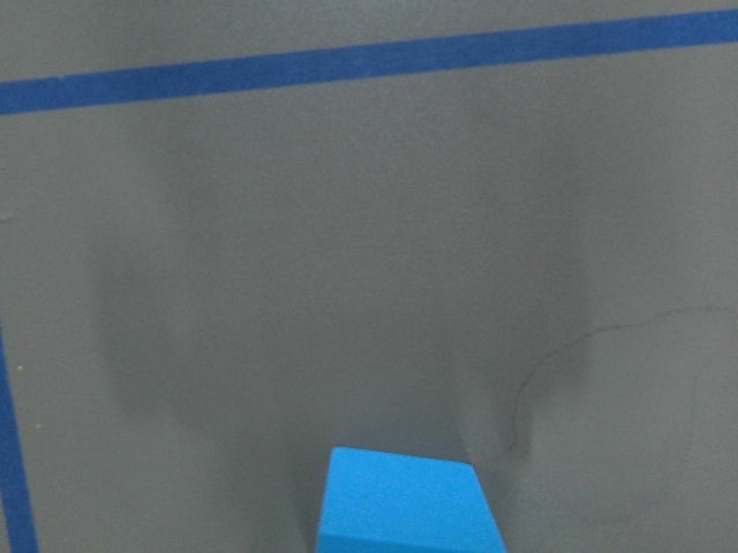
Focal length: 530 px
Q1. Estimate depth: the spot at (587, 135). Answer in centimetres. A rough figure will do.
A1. 17 centimetres

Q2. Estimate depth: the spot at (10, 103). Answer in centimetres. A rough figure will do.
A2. 17 centimetres

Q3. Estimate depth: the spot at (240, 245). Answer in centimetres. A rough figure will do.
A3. 18 centimetres

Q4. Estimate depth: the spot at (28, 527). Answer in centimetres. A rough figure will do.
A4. 19 centimetres

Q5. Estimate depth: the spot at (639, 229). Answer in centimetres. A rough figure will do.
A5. 18 centimetres

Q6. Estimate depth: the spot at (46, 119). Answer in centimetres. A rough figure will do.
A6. 17 centimetres

